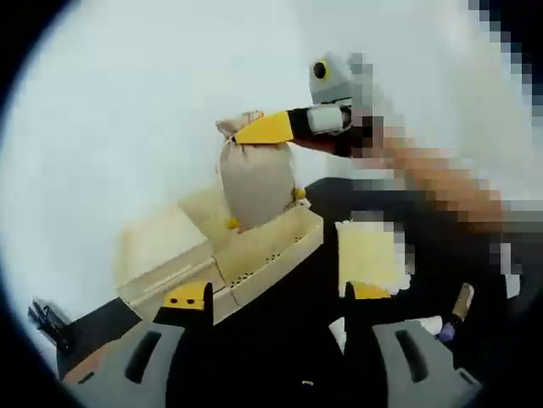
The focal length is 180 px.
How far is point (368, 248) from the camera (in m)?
0.29
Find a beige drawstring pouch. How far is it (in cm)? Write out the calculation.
Position in the image: (255, 173)
Endpoints: (218, 178), (290, 159)
Size in the image = sqrt((290 - 218)^2 + (178 - 159)^2) = 74 px
Real size: about 6.5 cm
Depth = focal length * real size / size in the image = 180 * 6.5 / 74 = 15.8 cm
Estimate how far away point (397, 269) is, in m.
0.23
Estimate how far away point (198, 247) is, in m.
0.18
